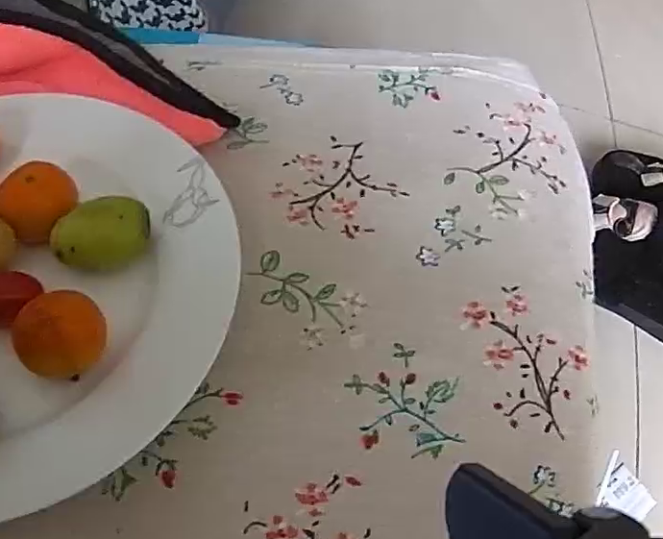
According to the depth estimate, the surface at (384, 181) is 12.4in from the camera.
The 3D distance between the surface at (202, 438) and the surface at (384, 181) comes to 5.6in.
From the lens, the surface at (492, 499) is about 4.5in away.
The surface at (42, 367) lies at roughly 8.6in from the camera.
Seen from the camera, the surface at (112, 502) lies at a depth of 8.4in.
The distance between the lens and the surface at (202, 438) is 9.2in.
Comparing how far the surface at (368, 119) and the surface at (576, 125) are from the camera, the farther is the surface at (576, 125).
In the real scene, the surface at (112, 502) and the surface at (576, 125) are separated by 32.0in, point to point.
